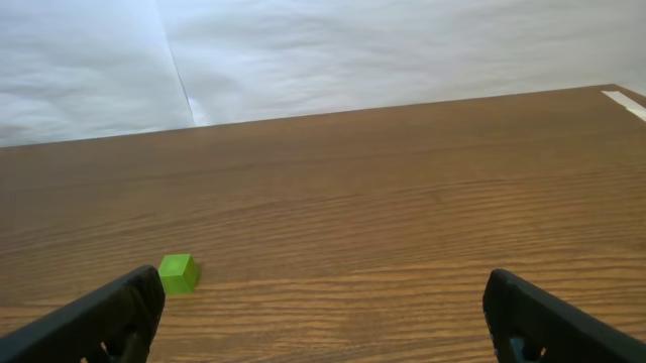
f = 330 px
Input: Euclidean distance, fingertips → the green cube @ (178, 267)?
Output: 24.7 cm
